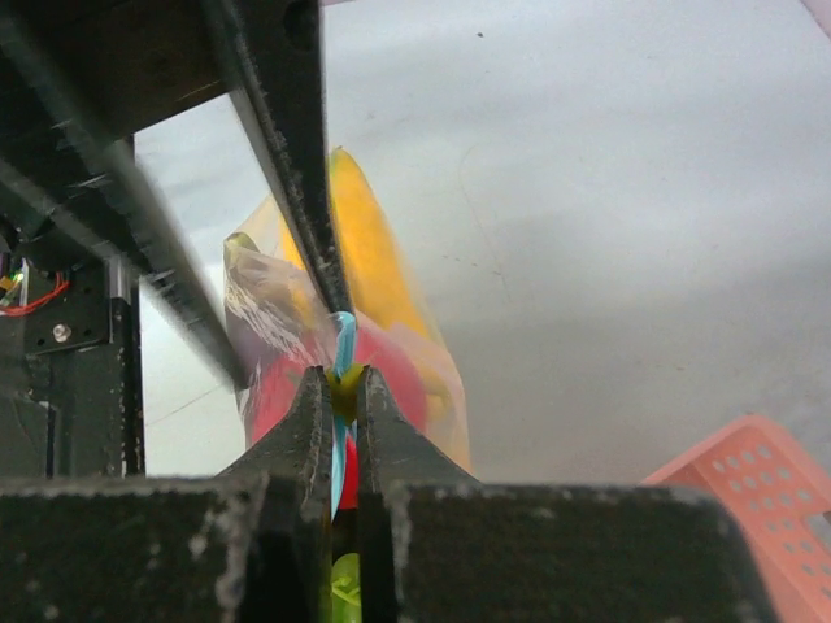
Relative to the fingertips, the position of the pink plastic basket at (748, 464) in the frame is lower.
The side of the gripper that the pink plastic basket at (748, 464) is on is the right.
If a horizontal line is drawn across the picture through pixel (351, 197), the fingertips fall below it.
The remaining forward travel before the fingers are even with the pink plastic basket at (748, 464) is 0.068m.
